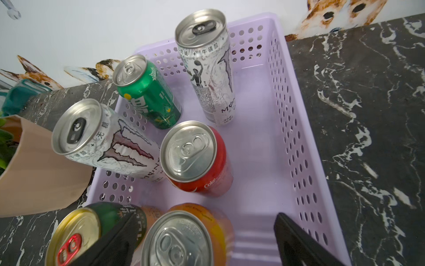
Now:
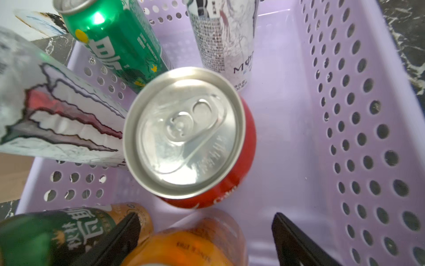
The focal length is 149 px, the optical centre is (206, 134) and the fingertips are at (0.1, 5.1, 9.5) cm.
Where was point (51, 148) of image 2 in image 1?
[115, 163]
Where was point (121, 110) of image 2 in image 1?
[149, 140]
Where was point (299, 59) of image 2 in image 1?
[270, 98]
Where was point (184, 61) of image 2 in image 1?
[188, 97]
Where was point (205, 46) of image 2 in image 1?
[202, 99]
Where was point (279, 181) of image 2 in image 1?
[256, 186]
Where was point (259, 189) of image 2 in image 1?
[242, 192]
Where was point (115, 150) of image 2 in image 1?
[145, 166]
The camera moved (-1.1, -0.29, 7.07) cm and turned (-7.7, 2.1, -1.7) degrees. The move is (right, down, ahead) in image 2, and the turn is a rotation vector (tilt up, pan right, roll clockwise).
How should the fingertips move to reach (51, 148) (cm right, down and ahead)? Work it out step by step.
In image 1: (115, 163)
Lens distortion: small
Without the rotation = (115, 163) rotated by (7.7, -2.1, 1.7) degrees = (108, 140)
Shift in x = 108 - 51 = 57 px
Pixels from centre = 108 - 206 = -98 px
Depth = (focal length · move right - pixels from centre · move ahead) / shift = (149 · (-1.1) - (-98) · 7.07) / 57 = (-163.9 - (-692.86)) / 57 = 528.96 / 57 = 9.3 cm
Right of the camera = (x - centre x) · depth / focal length = (51 - 206) · 9.3 / 149 = -9.7 cm
Down from the camera = (y - centre y) · depth / focal length = (148 - 134) · 9.3 / 149 = 0.9 cm
Offset = (right, down, depth) - fingertips = (-9.7, 0.9, 9.3) - (0.1, 5.1, 9.5) = (-9.8, -4.2, -0.2) cm
Between the fingers? no
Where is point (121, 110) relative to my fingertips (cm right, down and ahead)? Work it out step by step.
In image 1: (149, 140)
Lens distortion: small
Without the rotation = (149, 140) rotated by (7.7, -2.1, 1.7) degrees = (143, 118)
Shift in x = 143 - 121 = 22 px
Pixels from centre = 143 - 206 = -63 px
Depth = (focal length · move right - pixels from centre · move ahead) / shift = (149 · (-1.1) - (-63) · 7.07) / 22 = (-163.9 - (-445.41)) / 22 = 281.51 / 22 = 12.8 cm
Right of the camera ≈ -7.3 cm
Down from the camera ≈ -1.9 cm
Offset = (right, down, depth) - fingertips = (-7.3, -1.9, 12.8) - (0.1, 5.1, 9.5) = (-7.4, -7.0, 3.3) cm
Between the fingers? no
